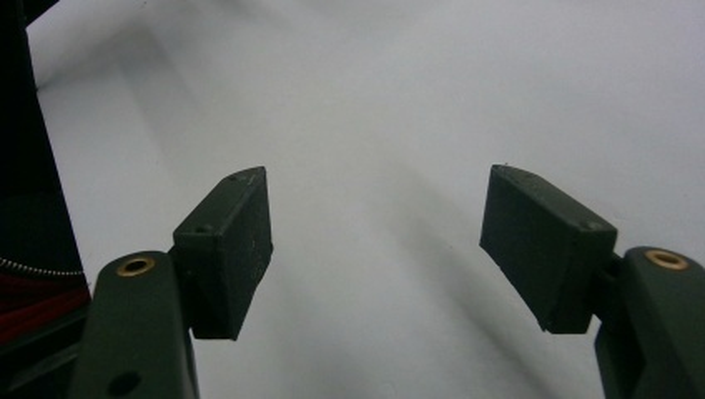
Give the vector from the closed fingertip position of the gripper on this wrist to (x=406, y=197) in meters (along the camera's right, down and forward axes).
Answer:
(0.016, -0.008, 0.052)

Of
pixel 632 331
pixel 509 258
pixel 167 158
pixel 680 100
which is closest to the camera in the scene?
pixel 632 331

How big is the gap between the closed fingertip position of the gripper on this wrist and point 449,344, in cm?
5.6

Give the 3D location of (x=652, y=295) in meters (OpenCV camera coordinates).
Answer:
(0.050, 0.016, 0.060)

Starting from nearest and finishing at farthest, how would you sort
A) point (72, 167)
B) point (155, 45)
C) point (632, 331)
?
point (632, 331), point (72, 167), point (155, 45)

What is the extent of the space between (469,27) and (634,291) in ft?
0.590

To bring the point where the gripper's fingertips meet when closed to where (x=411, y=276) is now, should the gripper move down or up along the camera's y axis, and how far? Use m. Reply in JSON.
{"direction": "down", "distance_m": 0.025}

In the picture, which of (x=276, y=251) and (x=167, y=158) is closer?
(x=276, y=251)

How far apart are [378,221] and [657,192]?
10.6 cm

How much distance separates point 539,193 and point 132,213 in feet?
0.730

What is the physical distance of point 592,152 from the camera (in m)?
0.147

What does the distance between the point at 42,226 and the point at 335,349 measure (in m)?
0.260

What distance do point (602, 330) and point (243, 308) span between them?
7.5 cm

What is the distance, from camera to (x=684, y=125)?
14.0 cm

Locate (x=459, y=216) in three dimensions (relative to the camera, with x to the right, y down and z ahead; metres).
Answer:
(0.045, 0.007, 0.152)

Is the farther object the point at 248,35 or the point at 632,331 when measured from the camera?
the point at 248,35

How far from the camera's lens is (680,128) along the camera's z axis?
14.0cm

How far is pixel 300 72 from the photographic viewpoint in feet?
0.755

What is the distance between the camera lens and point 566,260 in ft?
0.238

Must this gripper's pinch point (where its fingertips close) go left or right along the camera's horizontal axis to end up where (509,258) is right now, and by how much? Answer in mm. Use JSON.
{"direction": "right", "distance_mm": 32}

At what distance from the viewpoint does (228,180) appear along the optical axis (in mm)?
96

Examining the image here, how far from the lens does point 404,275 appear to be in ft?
0.484

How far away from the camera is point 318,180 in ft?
0.606

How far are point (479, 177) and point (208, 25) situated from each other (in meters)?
0.259

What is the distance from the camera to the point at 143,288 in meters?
0.064

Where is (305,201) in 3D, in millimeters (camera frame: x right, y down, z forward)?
(-23, 1, 181)

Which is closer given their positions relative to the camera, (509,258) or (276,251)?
(509,258)
